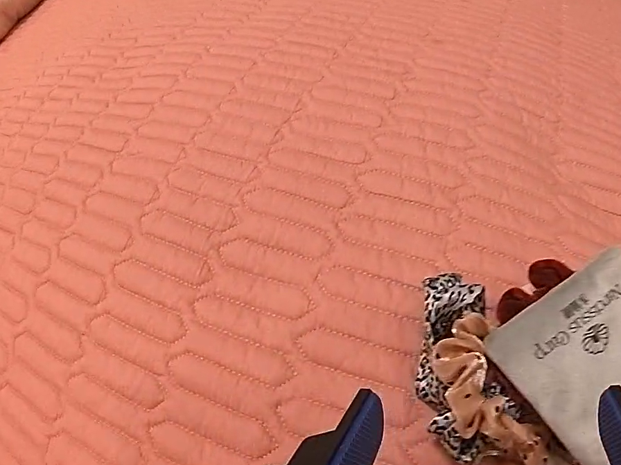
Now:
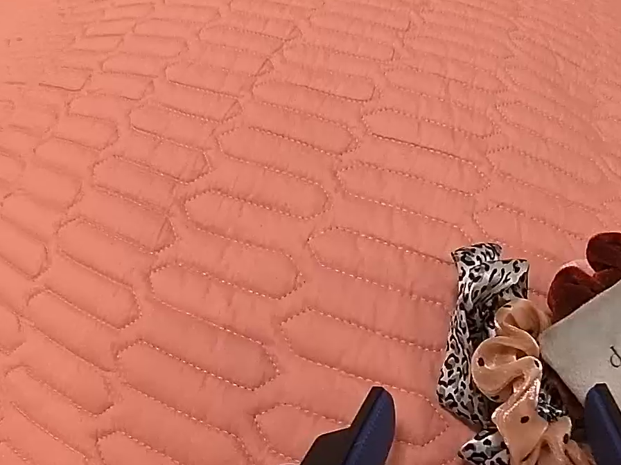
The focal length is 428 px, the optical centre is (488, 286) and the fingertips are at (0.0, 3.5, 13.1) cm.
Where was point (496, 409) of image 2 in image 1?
[448, 390]
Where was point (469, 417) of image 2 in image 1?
[437, 404]
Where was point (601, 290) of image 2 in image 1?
[531, 302]
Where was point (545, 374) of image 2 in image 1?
[488, 365]
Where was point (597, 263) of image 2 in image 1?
[537, 284]
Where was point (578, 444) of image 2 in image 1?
[516, 420]
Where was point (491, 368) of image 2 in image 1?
[444, 360]
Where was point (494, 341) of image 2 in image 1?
[447, 342]
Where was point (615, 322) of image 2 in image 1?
[539, 325]
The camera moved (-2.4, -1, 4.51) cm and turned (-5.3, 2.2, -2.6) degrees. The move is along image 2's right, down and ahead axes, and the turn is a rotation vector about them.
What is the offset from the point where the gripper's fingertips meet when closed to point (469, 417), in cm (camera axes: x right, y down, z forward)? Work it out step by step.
Match in image 1: (437, 404)
Lens distortion: small
Without the rotation = (437, 404) rotated by (5.3, -2.2, 2.6) degrees = (417, 360)
Disparity in y = 360 - 417 = -57 px
Pixels from centre = 360 - 286 = 74 px
Depth = (focal length × move down - pixels from centre × move ahead) / disparity = (428 × (-1) - 74 × 4.51) / (-57) = (-428 - 333.74) / (-57) = -761.74 / (-57) = 13.4 cm
Right of the camera ≈ -0.6 cm
Down from the camera ≈ 4.3 cm
Offset = (right, down, depth) - fingertips = (-0.6, 4.3, 13.4) - (0.0, 3.5, 13.1) = (-0.6, 0.8, 0.3) cm
Would the fingertips close on that exact spot? yes
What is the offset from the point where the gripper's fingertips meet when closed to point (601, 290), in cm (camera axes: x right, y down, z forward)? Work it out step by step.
Match in image 1: (531, 302)
Lens distortion: small
Without the rotation = (531, 302) rotated by (5.3, -2.2, 2.6) degrees = (515, 264)
Disparity in x = 515 - 601 = -86 px
Pixels from centre = 515 - 488 = 27 px
Depth = (focal length × move right - pixels from centre × move ahead) / disparity = (428 × (-2.4) - 27 × 4.51) / (-86) = (-1027.2 - 121.77) / (-86) = -1148.97 / (-86) = 13.4 cm
Right of the camera = (x - centre x) × depth / focal length = (601 - 488) × 13.4 / 428 = 3.5 cm
Down from the camera = (y - centre y) × depth / focal length = (290 - 286) × 13.4 / 428 = 0.1 cm
Offset = (right, down, depth) - fingertips = (3.5, 0.1, 13.4) - (0.0, 3.5, 13.1) = (3.5, -3.4, 0.3) cm
Would the fingertips close on that exact spot? no
